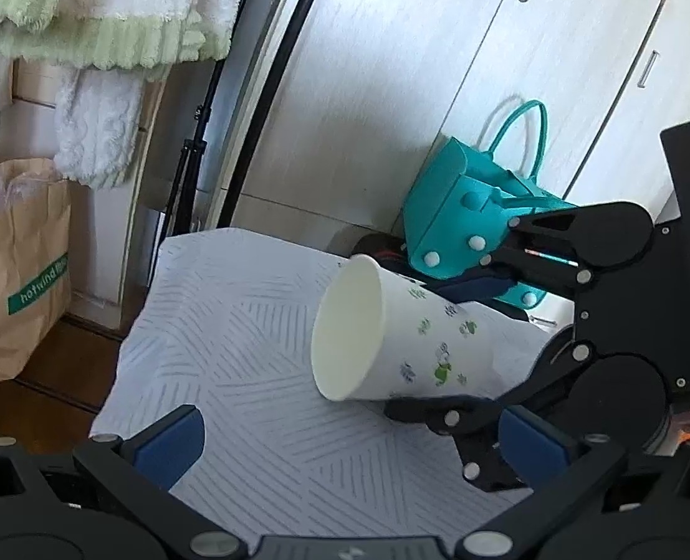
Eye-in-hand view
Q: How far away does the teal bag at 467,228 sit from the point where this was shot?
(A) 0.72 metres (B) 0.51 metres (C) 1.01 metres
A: (A) 0.72 metres
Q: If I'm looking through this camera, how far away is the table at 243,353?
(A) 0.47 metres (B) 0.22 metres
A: (B) 0.22 metres
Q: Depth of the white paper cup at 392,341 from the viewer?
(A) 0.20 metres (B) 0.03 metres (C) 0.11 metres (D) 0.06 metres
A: (A) 0.20 metres
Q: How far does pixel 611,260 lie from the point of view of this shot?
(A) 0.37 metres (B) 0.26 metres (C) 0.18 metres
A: (C) 0.18 metres
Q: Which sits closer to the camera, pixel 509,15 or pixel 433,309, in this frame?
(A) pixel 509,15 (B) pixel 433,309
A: (B) pixel 433,309
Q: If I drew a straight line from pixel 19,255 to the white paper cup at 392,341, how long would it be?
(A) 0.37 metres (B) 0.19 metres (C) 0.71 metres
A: (C) 0.71 metres
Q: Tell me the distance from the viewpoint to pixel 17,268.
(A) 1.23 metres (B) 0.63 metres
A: (B) 0.63 metres
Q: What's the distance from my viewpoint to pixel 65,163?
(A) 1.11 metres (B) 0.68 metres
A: (B) 0.68 metres
